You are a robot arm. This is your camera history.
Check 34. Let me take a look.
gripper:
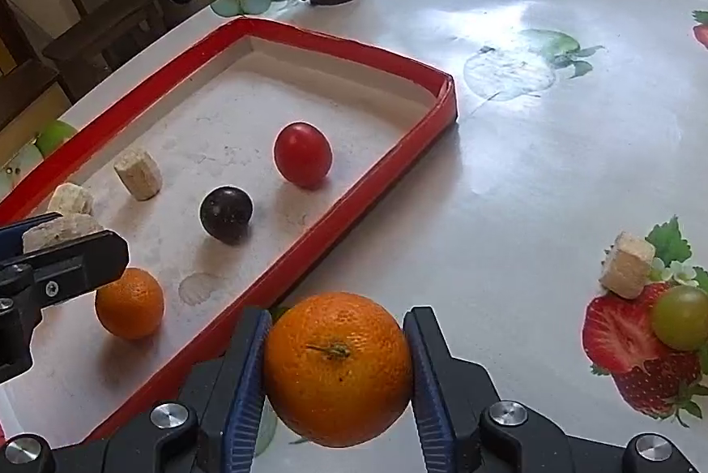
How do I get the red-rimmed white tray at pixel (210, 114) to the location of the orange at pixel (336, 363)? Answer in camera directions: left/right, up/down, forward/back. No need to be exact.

87 millimetres right, then 89 millimetres down, then 243 millimetres back

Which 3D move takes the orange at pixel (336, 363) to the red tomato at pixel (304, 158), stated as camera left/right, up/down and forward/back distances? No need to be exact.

15 millimetres left, then 51 millimetres up, then 154 millimetres forward

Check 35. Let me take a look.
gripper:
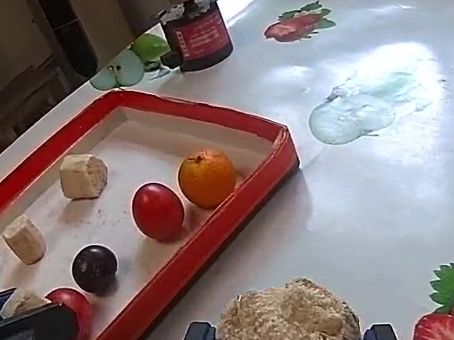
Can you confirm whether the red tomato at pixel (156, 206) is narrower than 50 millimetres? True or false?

True

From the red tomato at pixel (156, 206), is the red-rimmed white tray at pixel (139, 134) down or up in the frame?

Up

